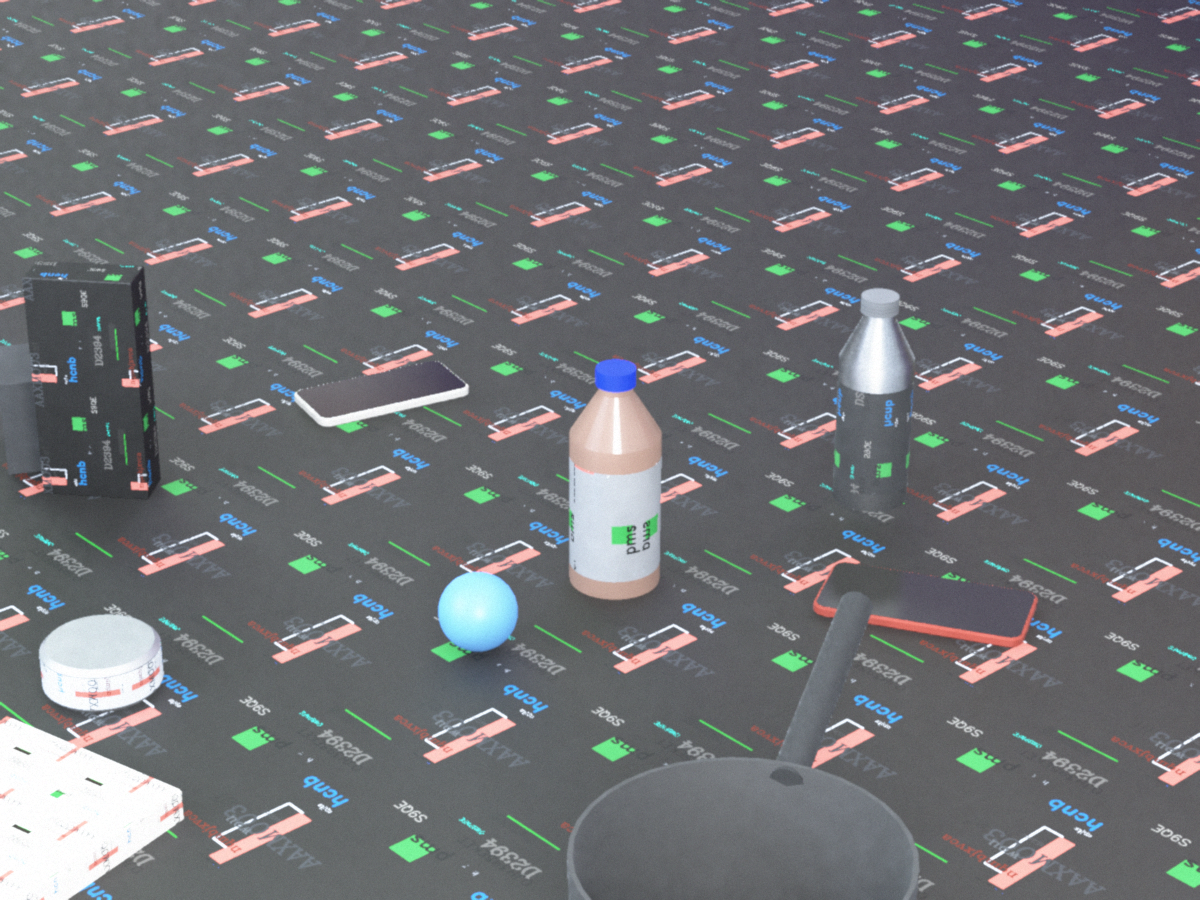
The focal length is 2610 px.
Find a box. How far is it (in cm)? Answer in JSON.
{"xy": [92, 379], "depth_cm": 207.9}
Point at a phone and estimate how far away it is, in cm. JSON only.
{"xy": [380, 393], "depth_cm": 228.7}
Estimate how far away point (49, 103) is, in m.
3.009
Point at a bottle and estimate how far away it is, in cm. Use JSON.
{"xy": [874, 409], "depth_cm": 206.8}
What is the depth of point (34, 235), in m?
2.641
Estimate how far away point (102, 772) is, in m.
1.723
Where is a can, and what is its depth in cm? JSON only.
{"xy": [101, 663], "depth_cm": 182.4}
